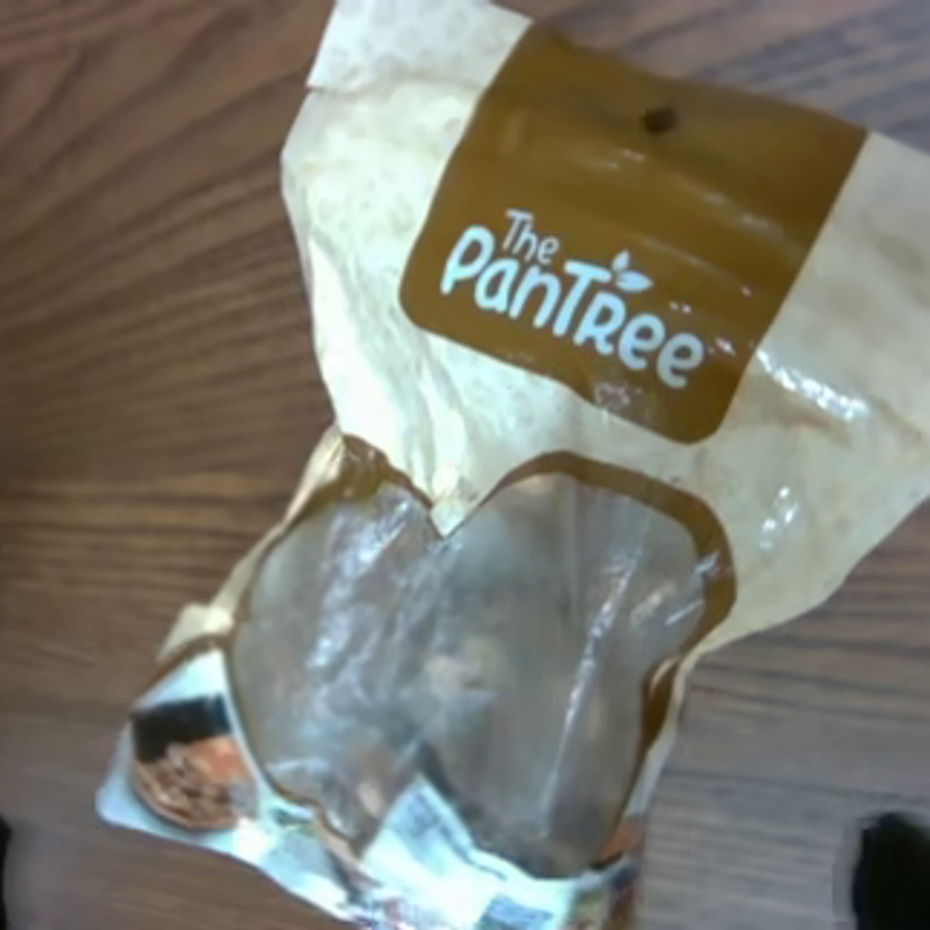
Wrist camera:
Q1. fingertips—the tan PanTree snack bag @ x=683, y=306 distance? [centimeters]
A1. Something like 11cm.

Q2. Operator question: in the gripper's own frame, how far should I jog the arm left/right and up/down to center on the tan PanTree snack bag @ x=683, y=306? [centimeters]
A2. It's 4cm right and 4cm up in the gripper's frame.

